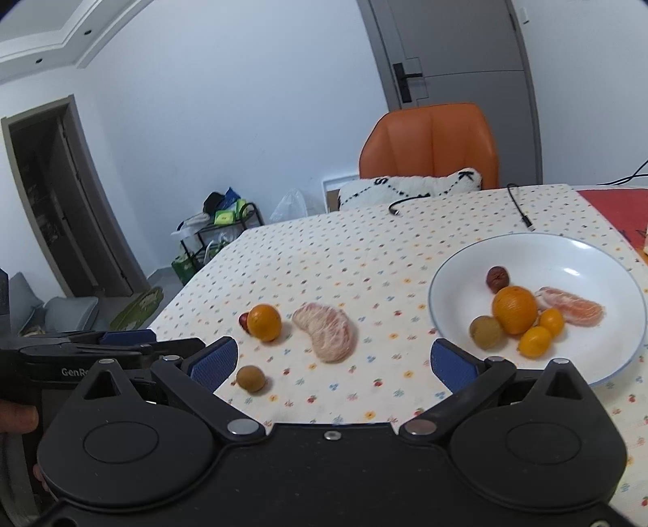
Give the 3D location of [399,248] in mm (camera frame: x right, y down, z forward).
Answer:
(94, -27, 419)

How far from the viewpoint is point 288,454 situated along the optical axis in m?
0.05

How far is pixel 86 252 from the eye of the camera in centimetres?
243.0

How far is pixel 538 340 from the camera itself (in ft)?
0.61

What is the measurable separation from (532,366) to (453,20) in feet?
5.86

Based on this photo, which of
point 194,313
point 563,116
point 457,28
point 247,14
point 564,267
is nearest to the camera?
point 564,267

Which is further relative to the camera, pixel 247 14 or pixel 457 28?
pixel 247 14

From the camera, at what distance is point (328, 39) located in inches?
54.02

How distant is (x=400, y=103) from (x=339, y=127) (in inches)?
15.21

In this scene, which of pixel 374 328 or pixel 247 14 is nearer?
pixel 374 328

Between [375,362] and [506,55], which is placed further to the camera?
[506,55]

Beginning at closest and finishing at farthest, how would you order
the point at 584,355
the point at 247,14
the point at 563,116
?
the point at 584,355, the point at 563,116, the point at 247,14

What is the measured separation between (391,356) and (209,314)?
0.27 m

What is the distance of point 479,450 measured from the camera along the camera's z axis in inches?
1.78

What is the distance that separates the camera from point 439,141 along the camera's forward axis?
875 mm

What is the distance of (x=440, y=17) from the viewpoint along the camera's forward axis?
1.15 m

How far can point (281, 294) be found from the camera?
0.40 m

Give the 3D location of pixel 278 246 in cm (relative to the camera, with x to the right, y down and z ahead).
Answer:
(-10.1, -3.9, 54.8)

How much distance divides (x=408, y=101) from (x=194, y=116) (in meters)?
1.43

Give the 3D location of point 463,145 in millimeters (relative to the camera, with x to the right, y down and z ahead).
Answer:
(397, -371, 809)

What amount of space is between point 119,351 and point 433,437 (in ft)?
0.58

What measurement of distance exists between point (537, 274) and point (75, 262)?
3.92 m

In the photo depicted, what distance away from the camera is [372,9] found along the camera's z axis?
1.21 meters
